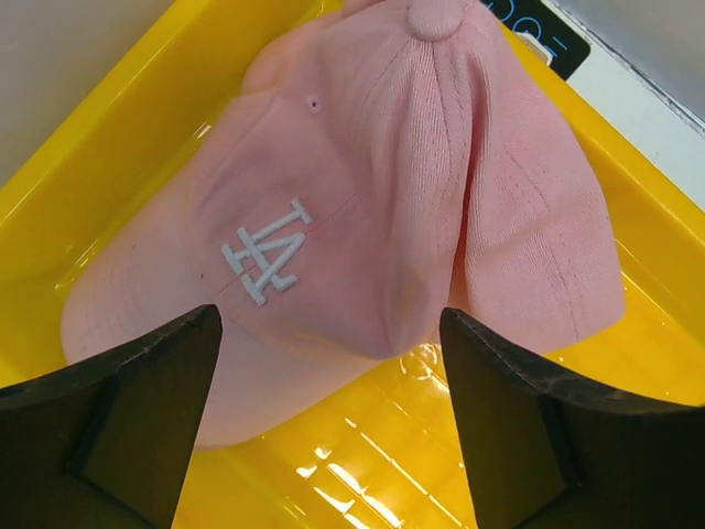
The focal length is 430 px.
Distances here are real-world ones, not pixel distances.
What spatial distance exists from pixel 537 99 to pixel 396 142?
0.06 metres

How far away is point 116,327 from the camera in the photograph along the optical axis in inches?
7.44

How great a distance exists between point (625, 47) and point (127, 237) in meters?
0.28

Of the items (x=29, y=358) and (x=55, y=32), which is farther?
(x=29, y=358)

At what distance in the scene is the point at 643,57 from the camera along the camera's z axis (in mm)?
239

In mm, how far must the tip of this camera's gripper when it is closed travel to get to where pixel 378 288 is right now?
28

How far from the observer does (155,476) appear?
100mm

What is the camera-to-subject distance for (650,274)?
0.695 ft

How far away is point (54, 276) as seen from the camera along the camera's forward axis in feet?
0.71

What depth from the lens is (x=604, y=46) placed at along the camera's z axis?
0.24 meters

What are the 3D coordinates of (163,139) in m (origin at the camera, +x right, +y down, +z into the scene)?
(-0.088, -0.063, 0.210)

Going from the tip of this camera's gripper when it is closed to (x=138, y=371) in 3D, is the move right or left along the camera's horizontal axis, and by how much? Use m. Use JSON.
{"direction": "left", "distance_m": 0.039}

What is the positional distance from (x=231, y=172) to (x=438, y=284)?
0.10 meters

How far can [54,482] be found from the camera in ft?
0.22

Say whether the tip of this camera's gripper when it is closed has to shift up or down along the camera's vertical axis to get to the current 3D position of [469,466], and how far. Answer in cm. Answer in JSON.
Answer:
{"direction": "down", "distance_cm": 3.6}

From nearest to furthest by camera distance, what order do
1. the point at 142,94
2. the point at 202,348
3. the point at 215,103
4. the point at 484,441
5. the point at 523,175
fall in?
1. the point at 484,441
2. the point at 202,348
3. the point at 523,175
4. the point at 142,94
5. the point at 215,103

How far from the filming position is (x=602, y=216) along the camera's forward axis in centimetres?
16.9

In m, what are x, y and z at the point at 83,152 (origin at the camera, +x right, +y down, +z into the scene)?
(-0.108, -0.048, 0.177)

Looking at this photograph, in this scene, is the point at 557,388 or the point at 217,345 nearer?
the point at 557,388

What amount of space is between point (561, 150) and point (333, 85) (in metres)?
0.09

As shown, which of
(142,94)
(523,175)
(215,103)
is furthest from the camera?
(215,103)

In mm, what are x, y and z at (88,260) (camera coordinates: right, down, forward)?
(-135, -4, 226)

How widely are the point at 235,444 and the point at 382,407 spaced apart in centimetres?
7.8

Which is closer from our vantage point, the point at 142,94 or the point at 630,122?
the point at 142,94

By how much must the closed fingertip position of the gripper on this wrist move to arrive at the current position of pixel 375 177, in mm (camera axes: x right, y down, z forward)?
(16, -50, 8)

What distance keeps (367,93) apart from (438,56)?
0.088 feet

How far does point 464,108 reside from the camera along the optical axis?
14.5cm
